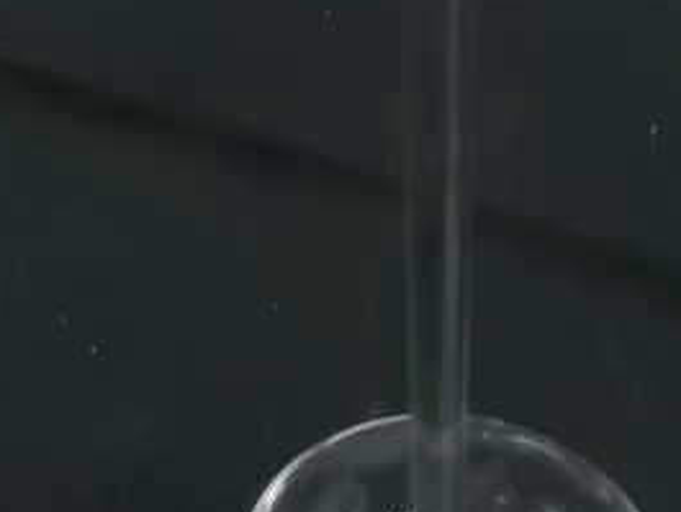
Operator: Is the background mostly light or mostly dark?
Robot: Mostly dark
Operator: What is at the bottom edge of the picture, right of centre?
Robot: A clear, dome-shaped object, probably glass
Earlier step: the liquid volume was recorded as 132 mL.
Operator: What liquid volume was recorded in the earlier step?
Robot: The recorded liquid volume was 132 mL.
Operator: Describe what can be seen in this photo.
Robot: A clear, rounded object that looks like glass is partly in view at the bottom, with a see-through upright tube or rod shape above it. The background is very dark, with a darker band slanting across it and a few tiny pale specks.
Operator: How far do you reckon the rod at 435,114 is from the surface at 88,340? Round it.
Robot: roughly 14 centimeters
